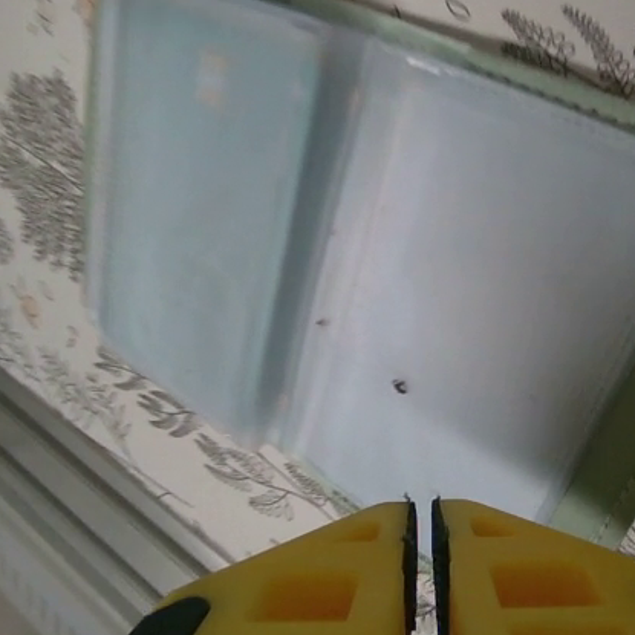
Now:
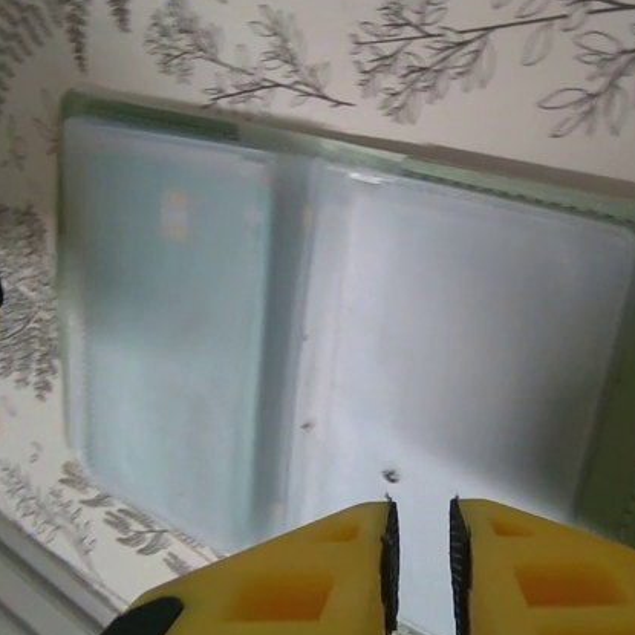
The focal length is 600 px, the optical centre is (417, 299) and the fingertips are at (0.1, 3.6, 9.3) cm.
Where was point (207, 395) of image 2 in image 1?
[226, 277]
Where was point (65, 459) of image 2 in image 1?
[98, 342]
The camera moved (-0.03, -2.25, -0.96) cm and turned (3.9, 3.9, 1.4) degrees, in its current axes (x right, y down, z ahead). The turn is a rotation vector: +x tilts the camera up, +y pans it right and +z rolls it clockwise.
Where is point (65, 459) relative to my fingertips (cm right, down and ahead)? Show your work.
Same point in image 1: (98, 342)
Lens distortion: small
Without the rotation = (98, 342) rotated by (-3.9, -3.9, -1.4) degrees = (42, 395)
Disparity in y = 395 − 459 = -64 px
Pixels from centre = 395 − 299 = 96 px
Depth = (focal length × move down − pixels from centre × move ahead) ÷ disparity = (600 × (-2.25) − 96 × (-0.96)) ÷ (-64) = (-1350 − (-92.16)) ÷ (-64) = -1257.84 ÷ (-64) = 19.7 cm
Right of the camera ≈ -11.7 cm
Down from the camera ≈ 5.3 cm
Offset = (right, down, depth) − fingertips = (-11.7, 5.3, 19.7) − (0.1, 3.6, 9.3) = (-11.8, 1.7, 10.4) cm
If I closed now, would that point be between the fingertips? no
